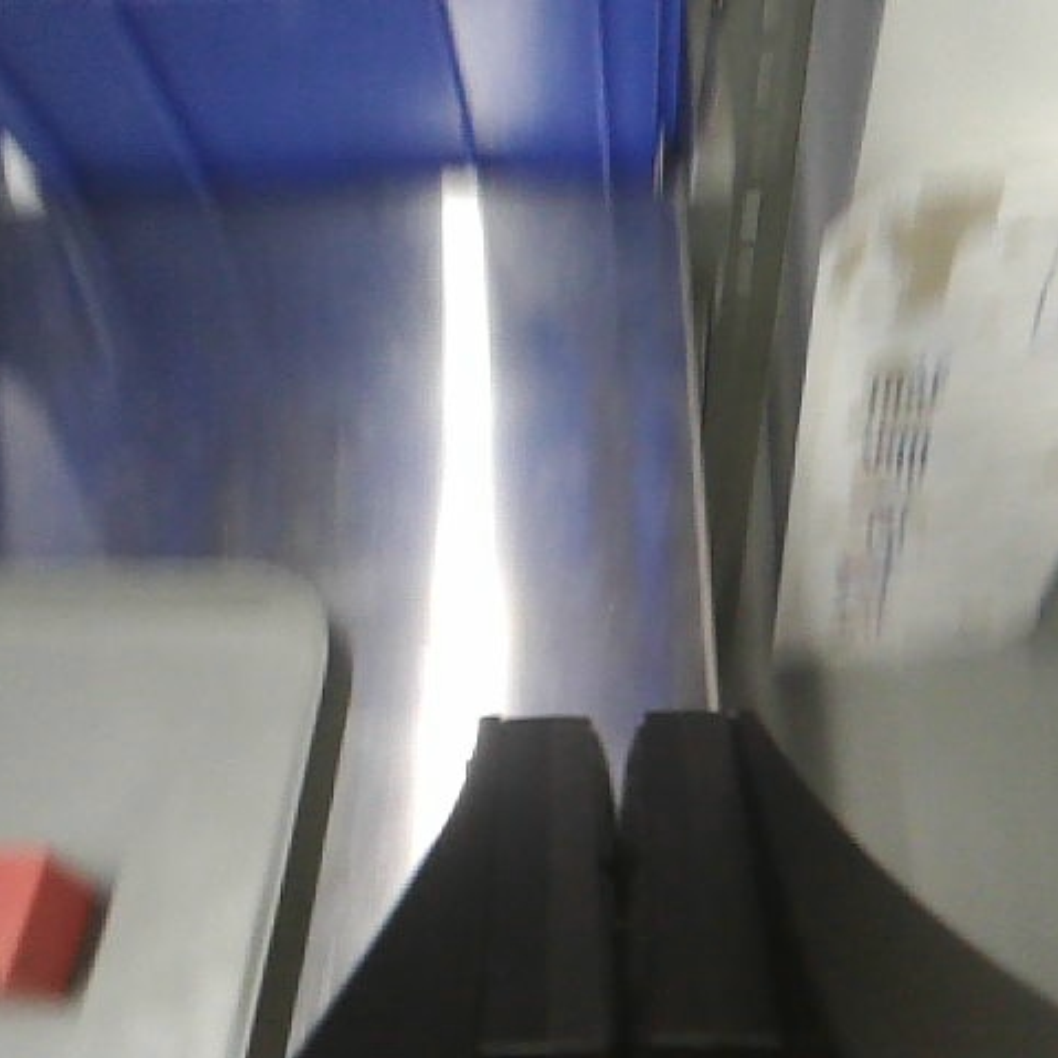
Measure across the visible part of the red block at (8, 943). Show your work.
True size ~ 3.9 cm
Edges: (8, 849), (8, 999)
Size in pixels = 999 - 849 = 150 px
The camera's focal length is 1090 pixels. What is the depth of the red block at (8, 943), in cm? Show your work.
Distance = focal length * true size / size in pixels = 1090 * 3.9 / 150 = 28.3 cm
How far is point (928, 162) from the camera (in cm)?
79.7
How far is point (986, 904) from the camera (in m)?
1.137
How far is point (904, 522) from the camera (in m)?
1.104
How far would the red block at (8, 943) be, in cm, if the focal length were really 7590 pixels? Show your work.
Distance = focal length * true size / size in pixels = 7590 * 3.9 / 150 = 197.3 cm
